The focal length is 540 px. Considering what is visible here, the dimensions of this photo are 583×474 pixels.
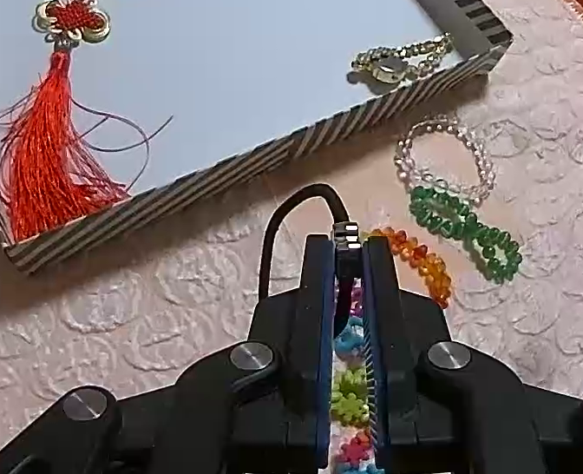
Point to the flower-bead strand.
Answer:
[350,393]

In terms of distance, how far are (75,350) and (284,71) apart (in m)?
0.199

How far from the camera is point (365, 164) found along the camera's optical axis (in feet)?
0.982

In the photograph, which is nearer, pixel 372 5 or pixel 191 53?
pixel 191 53

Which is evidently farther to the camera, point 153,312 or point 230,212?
point 230,212

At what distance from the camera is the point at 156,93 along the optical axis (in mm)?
287

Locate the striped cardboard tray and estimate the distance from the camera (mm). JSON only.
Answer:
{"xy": [264, 157], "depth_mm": 260}

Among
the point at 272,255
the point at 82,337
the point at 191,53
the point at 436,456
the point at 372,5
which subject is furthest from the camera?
the point at 372,5

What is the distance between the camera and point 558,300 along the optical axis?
11.32 inches

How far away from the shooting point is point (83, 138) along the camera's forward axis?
0.267m

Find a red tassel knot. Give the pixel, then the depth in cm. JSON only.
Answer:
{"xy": [51, 122], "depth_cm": 26.4}

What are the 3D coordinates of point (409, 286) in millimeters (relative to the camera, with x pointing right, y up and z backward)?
(60, -27, -273)

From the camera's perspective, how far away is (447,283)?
27.5 cm

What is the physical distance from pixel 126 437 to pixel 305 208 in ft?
0.704

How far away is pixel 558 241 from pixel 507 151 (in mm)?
69

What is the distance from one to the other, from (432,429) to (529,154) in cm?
30.1

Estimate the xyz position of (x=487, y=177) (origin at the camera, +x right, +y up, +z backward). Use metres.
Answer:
(0.120, 0.034, -0.313)

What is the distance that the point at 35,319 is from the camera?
228 mm

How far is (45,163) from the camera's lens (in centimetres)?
25.4

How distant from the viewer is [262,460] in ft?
0.249
